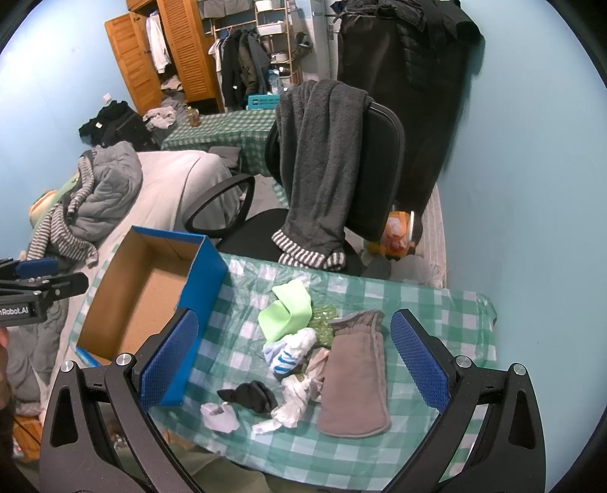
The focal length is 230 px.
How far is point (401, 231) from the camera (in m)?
0.89
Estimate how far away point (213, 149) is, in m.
1.57
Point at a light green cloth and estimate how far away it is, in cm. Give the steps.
Pixel: (289, 314)
Opposite edges: (258, 321), (310, 298)
Apparent size = √((310 − 258)² + (321 − 298)²) = 57 px
Actual size ≈ 10.2 cm
Depth = focal length × actual size / apparent size = 230 × 10.2 / 57 = 41.2 cm
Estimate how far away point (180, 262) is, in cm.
49.4
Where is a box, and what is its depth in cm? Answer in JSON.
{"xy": [159, 271], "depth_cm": 48.8}
